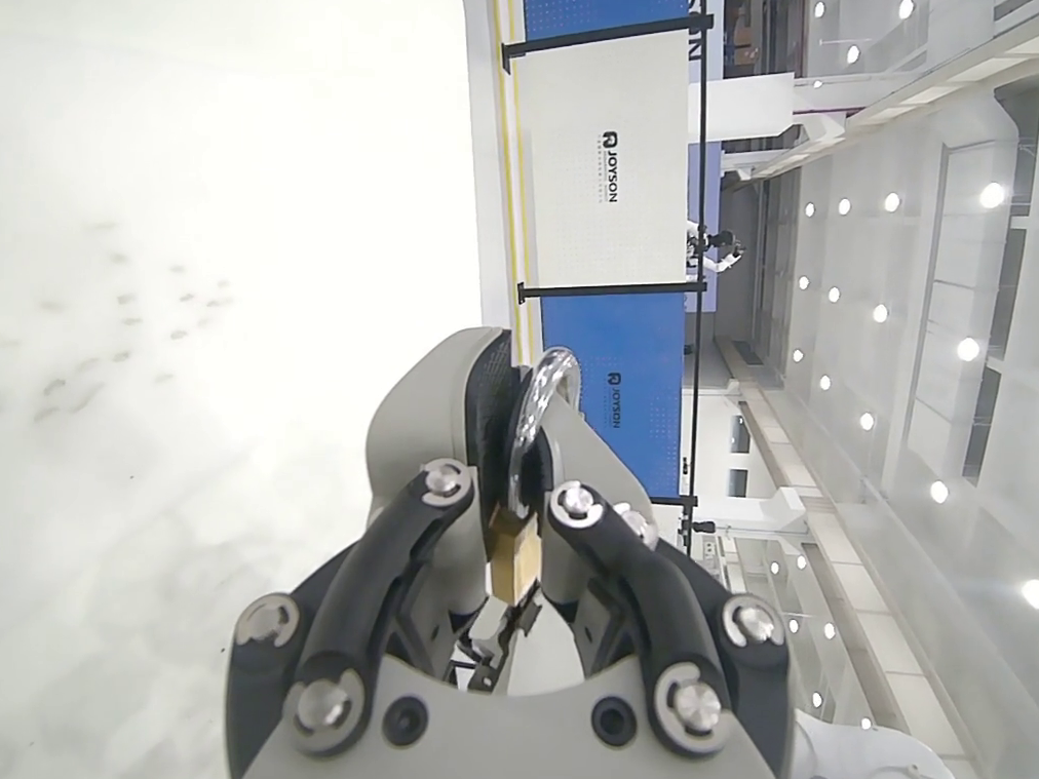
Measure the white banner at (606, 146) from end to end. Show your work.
True span ≈ 147.9 cm
Opposite edges: (600, 42), (614, 284)
Apparent span = √((614 - 600)² + (284 - 42)²) = 242 px
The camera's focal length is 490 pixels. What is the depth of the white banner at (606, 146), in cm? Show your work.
Distance = focal length × true span / apparent span = 490 × 147.9 / 242 = 299.5 cm
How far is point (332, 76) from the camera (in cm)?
33.1
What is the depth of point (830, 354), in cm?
596.0
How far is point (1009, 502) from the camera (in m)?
3.62
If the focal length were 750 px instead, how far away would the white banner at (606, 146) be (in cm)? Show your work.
Distance = focal length × true span / apparent span = 750 × 147.9 / 242 = 458.4 cm
